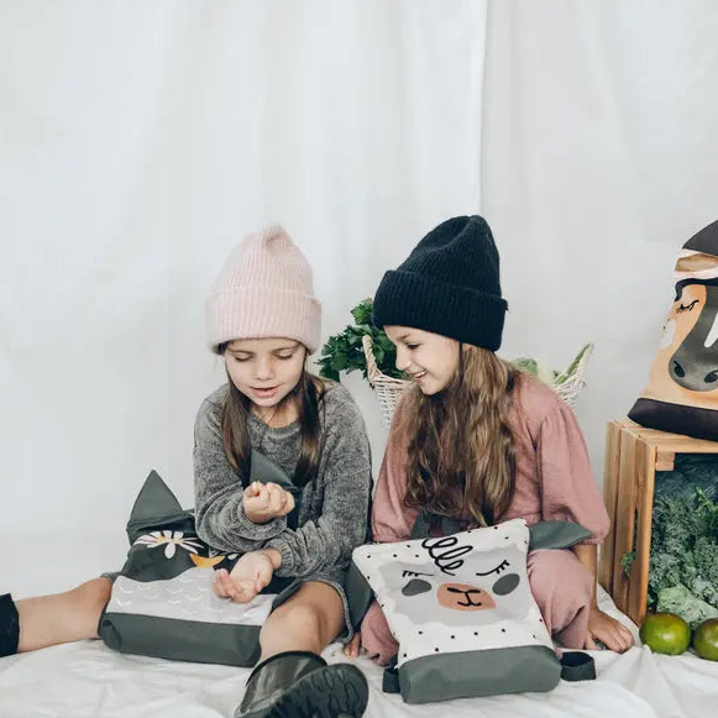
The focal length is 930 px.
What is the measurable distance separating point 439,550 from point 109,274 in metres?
1.09

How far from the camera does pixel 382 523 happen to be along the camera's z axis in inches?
62.4

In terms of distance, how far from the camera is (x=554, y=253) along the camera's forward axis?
2.20 metres

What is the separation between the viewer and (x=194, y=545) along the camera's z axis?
1.57 metres

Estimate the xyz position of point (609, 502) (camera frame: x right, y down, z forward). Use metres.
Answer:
(0.50, 0.29, 1.88)

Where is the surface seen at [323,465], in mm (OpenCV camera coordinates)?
(-63, 186, 1628)

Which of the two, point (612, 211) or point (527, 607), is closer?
point (527, 607)

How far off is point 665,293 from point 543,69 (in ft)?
1.93

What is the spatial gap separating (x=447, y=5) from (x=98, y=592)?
1464 mm

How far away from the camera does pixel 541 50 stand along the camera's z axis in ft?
7.06

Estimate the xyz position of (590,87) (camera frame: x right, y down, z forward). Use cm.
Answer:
(53, -62, 213)

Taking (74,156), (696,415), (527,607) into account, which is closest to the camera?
(527,607)

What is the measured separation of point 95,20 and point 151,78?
172 millimetres

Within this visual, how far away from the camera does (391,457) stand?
63.0 inches

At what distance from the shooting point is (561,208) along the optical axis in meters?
2.18

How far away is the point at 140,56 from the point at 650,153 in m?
1.17

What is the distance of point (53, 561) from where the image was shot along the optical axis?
2.01 m

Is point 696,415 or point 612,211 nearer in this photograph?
point 696,415

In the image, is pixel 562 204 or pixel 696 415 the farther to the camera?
pixel 562 204

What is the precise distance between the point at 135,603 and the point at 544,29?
5.06 feet

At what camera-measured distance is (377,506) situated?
1.60 m

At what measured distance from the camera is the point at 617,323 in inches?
86.1

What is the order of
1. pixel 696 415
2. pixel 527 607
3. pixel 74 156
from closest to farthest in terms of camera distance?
pixel 527 607 → pixel 696 415 → pixel 74 156
